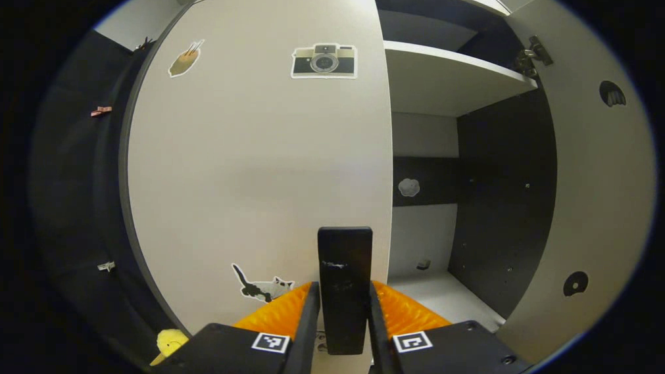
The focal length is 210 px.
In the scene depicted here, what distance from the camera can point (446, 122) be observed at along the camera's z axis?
1.353 ft

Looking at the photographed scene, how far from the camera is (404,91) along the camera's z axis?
0.291 m

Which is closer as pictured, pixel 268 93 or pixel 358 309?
pixel 358 309

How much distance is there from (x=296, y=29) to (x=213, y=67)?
82 millimetres

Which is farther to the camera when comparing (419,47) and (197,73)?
(419,47)

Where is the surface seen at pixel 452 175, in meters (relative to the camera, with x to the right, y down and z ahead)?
(0.275, -0.028, 0.425)

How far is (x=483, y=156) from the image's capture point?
33.0cm

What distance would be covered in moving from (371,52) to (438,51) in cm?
10.7

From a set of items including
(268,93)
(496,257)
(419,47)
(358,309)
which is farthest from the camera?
(496,257)

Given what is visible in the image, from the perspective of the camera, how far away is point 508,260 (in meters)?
0.254

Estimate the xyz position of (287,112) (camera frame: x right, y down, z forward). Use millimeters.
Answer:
(-32, -60, 139)

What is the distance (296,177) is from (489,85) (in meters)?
0.302

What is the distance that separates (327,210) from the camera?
14.4 cm

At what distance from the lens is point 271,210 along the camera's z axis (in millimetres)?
146

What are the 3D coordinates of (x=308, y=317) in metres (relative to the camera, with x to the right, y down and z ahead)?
(-0.013, 0.079, 0.091)

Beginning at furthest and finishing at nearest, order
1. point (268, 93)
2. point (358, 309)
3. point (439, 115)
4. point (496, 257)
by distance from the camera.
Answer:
point (439, 115) > point (496, 257) > point (268, 93) > point (358, 309)

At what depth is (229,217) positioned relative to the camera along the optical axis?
148mm

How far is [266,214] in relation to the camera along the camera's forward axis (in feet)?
0.479

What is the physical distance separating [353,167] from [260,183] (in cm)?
6.7

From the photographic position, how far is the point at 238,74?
0.448ft

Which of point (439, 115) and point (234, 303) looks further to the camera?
point (439, 115)

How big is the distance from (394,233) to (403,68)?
382 mm

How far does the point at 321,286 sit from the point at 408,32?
47.3 cm
